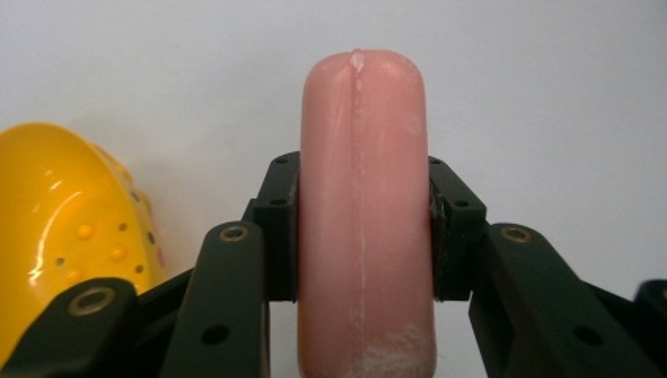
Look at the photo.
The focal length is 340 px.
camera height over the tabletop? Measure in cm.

It's 19.7 cm up.

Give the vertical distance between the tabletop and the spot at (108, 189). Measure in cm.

It's 3.1 cm up.

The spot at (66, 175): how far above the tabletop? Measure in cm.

Its height is 3.7 cm.

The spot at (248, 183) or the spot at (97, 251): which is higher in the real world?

It's the spot at (97, 251).

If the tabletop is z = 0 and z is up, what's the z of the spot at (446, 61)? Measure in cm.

Its height is 0.0 cm.

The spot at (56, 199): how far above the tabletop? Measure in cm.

It's 3.2 cm up.

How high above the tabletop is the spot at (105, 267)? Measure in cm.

It's 2.4 cm up.

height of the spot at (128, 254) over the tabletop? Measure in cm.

Its height is 2.5 cm.

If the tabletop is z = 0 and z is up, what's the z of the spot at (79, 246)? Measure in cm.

It's 2.4 cm up.

